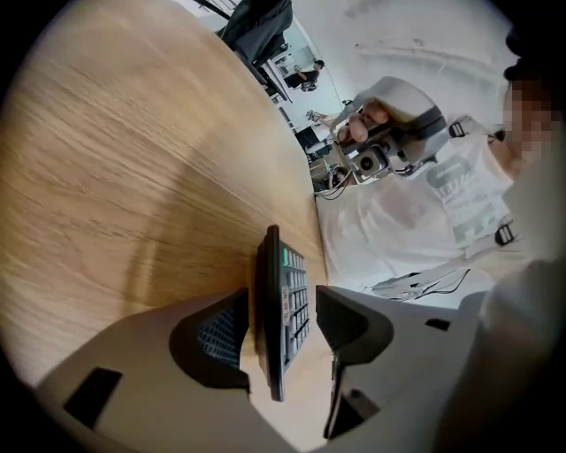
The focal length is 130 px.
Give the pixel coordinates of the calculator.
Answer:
[275,257]

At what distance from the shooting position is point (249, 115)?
21.1cm

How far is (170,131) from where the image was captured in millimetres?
82

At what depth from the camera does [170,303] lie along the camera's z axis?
72mm
